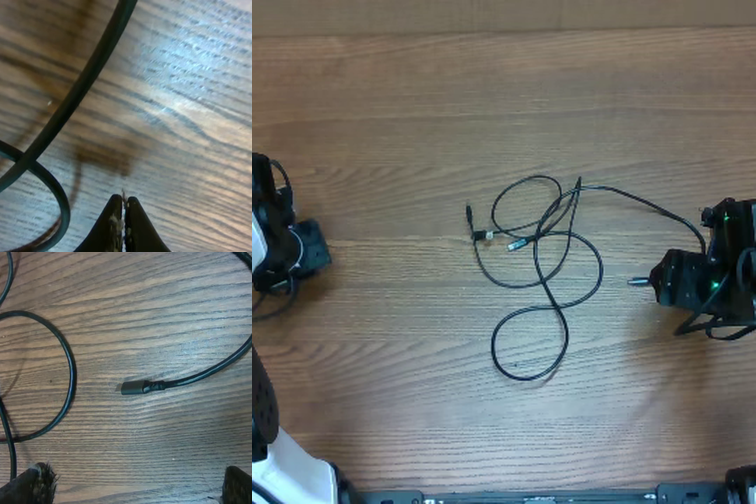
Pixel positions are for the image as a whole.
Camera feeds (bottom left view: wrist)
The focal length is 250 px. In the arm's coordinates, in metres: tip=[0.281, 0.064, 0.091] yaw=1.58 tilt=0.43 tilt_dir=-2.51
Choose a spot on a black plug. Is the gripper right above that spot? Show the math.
Black plug: pixel (132, 389)
Going straight down, the gripper lands at: (175, 421)
Offset right in the picture ≈ -0.036 m
Offset up in the picture ≈ 0.025 m
Picture right, in the arm's axes = (cos(yaw), sin(yaw)) = (cos(1.58), sin(1.58)) = (-0.009, 1.000)
Picture up, in the arm's axes = (-sin(yaw), cos(yaw)) = (-1.000, -0.009)
Move = offset right × picture right + offset up × picture up = -0.036 × (-0.009, 1.000) + 0.025 × (-1.000, -0.009) = (-0.025, -0.036) m
Target = tip + move = (0.281, 0.064) + (-0.025, -0.036) = (0.256, 0.028) m
Length of the move = √((-0.025)² + (-0.036)²) = 0.044 m
Lined up (within 0.02 m)? 0.044 ≥ 0.02, so no
